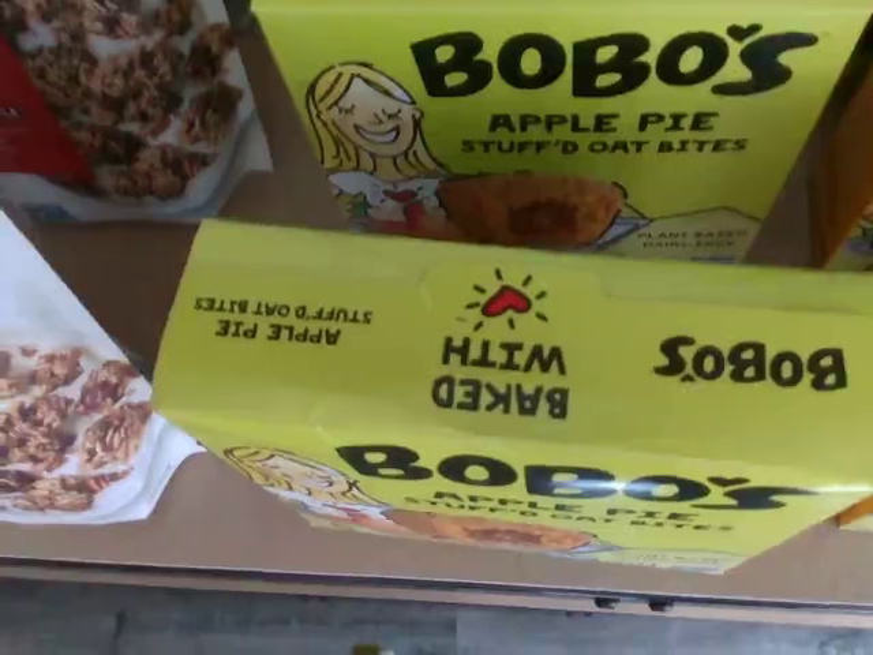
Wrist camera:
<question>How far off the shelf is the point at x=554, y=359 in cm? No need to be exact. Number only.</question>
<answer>15</answer>
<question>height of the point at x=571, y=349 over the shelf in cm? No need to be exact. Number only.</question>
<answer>15</answer>
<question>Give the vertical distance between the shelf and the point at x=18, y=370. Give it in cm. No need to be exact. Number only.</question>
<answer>11</answer>
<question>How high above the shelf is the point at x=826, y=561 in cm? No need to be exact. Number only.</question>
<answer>0</answer>
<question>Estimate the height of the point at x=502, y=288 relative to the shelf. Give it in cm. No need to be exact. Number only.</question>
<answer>15</answer>
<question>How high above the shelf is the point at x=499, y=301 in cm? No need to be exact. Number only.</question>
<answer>15</answer>
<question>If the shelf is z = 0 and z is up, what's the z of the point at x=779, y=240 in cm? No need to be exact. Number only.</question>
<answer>0</answer>
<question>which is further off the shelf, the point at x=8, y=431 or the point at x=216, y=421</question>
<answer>point at x=216, y=421</answer>
